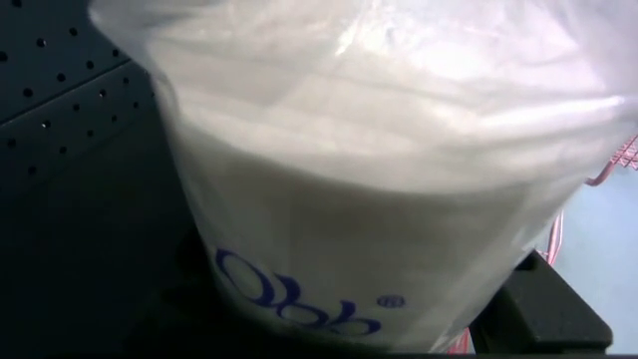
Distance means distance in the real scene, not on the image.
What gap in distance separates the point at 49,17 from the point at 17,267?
176 millimetres

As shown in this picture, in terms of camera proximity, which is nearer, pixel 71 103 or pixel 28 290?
pixel 28 290

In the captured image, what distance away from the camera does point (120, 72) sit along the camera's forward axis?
290 millimetres

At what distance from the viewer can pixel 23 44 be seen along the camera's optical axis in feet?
0.73

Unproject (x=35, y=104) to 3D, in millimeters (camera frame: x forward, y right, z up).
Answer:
(235, -206, 58)

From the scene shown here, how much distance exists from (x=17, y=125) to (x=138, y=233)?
0.11m

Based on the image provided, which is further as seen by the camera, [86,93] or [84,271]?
[86,93]

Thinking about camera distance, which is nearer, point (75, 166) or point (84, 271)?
point (84, 271)

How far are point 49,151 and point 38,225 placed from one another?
6.1 centimetres

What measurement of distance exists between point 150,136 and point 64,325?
169mm

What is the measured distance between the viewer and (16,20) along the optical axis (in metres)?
0.22

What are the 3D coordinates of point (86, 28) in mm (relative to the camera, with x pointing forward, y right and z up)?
(259, -186, 124)

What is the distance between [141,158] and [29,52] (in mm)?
100

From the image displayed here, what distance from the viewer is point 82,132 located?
0.884 ft

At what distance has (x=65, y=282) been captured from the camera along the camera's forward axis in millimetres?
202

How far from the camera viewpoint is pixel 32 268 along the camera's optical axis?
204 mm

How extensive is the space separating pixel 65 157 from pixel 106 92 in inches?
2.55

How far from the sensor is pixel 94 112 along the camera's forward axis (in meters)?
0.28

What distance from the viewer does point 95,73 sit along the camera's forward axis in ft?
0.89

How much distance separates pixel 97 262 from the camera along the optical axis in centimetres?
21.4

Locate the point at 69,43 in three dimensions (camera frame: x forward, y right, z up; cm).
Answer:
(24.9, -19.2, 10.8)
